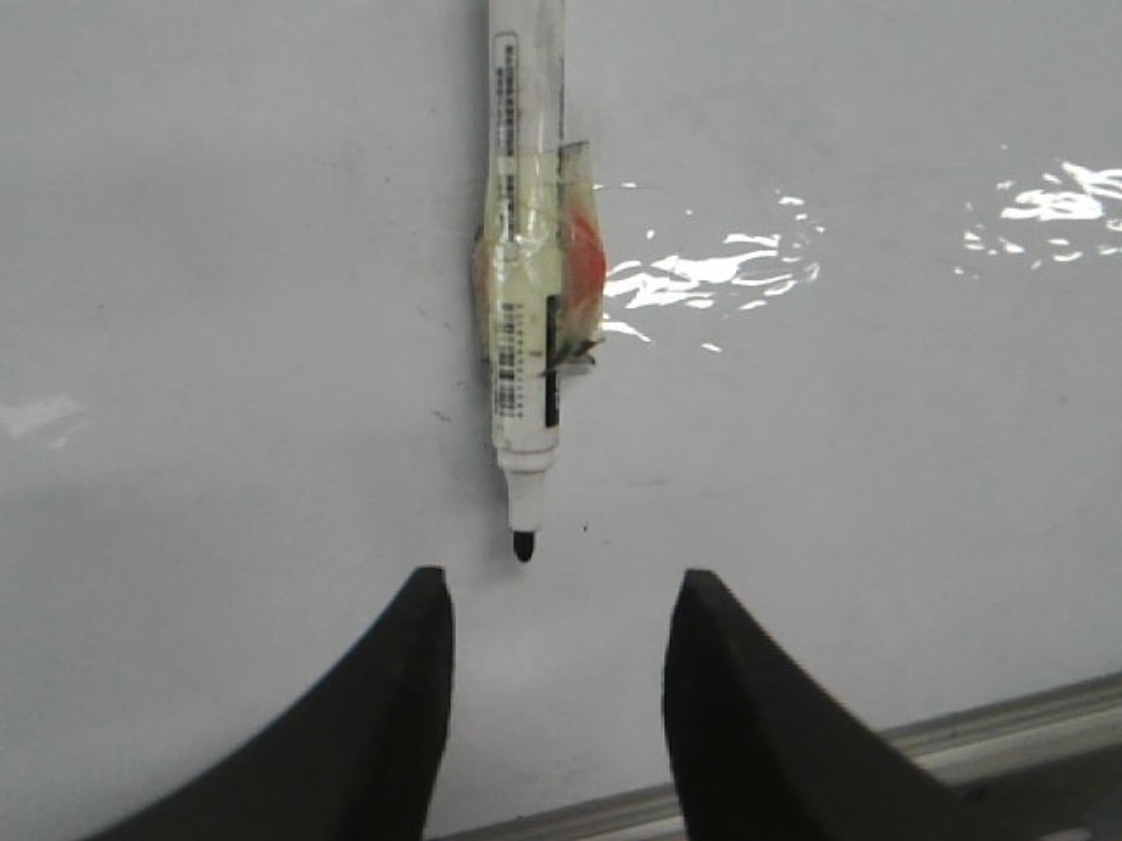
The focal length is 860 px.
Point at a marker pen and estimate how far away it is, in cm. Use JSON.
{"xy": [523, 279], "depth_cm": 17.6}
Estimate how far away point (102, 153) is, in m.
0.19
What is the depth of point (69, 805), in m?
0.21
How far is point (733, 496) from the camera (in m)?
0.21
